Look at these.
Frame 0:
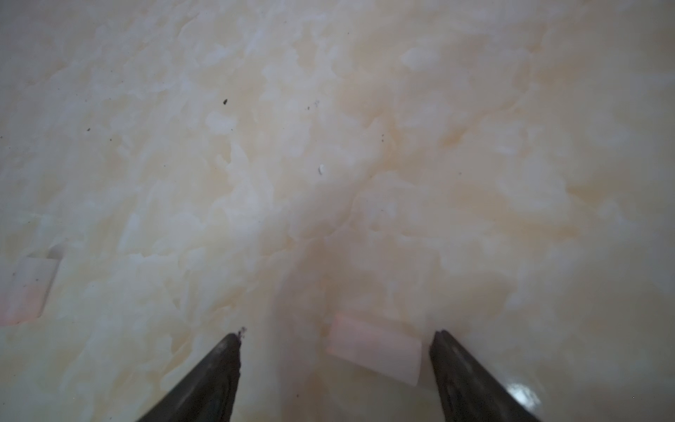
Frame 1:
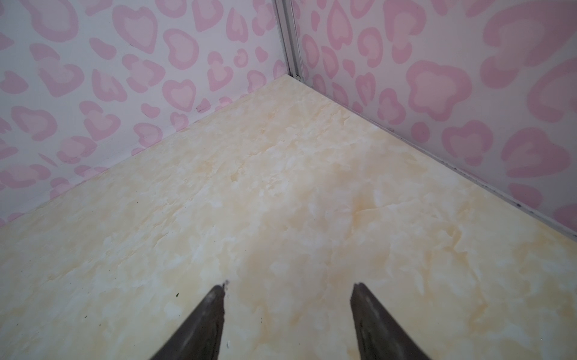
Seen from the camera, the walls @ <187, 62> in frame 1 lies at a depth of 45.8 cm.
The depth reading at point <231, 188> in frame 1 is 32.8 cm.
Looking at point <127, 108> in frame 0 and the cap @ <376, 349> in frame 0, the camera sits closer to the cap @ <376, 349> in frame 0.
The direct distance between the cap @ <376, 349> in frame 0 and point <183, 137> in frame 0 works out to 17.0 cm.
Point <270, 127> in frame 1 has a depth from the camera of 40.5 cm.
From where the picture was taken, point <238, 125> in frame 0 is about 15.2 cm away.
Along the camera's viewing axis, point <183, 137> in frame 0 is 16.1 cm out.
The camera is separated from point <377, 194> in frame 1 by 25.8 cm.
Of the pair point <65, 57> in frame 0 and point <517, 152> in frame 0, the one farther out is point <65, 57> in frame 0.
